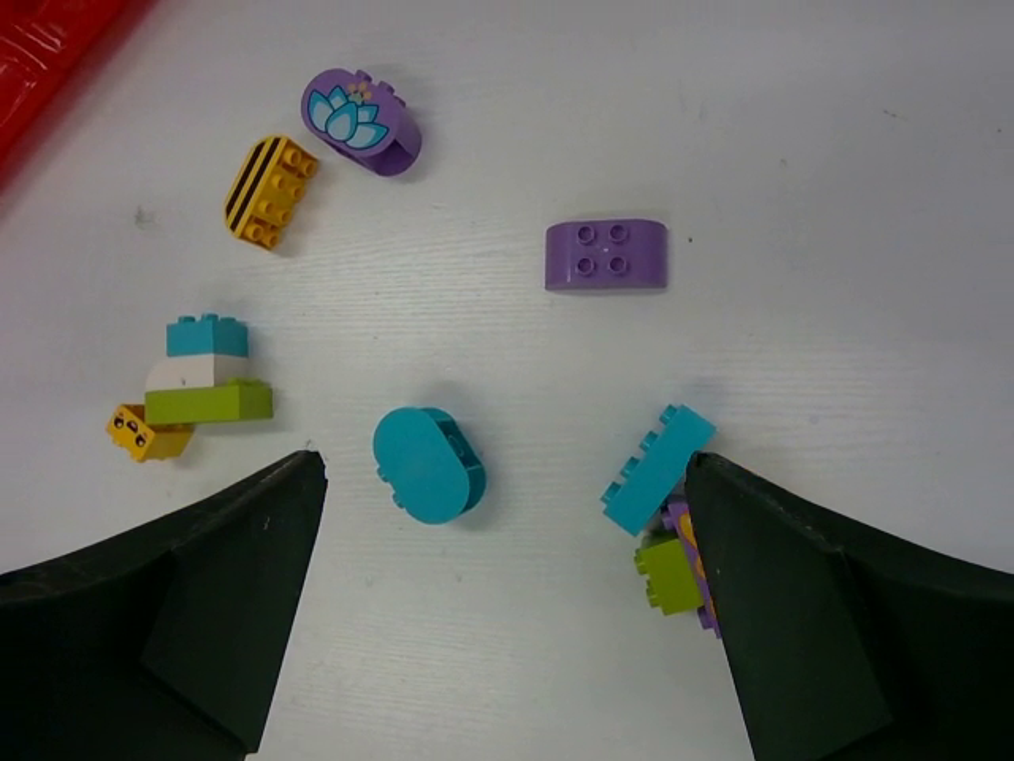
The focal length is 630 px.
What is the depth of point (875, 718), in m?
0.072
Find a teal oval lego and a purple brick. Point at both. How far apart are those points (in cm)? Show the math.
Teal oval lego: pixel (428, 460), depth ≈ 31.4 cm
Purple brick: pixel (593, 254), depth ≈ 31.1 cm
Offset in the image plane ≈ 13.2 cm
Depth offset = 31.4 - 31.1 = 0.3 cm
Distance = √(offset in the image plane² + depth offset²) = √(13.2² + 0.3²) = 13.2 cm
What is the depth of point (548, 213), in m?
0.337
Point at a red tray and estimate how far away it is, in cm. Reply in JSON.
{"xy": [48, 35], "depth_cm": 37.9}
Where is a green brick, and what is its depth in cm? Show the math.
Position in the image: (241, 400)
Opposite edges: (144, 406), (271, 398)
Size in pixels = √((271 - 144)² + (406 - 398)²) = 127 px
Physical size ≈ 7.1 cm
Depth = focal length · physical size / size in pixels = 630 · 7.1 / 127 = 35.2 cm
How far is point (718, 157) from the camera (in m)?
0.317
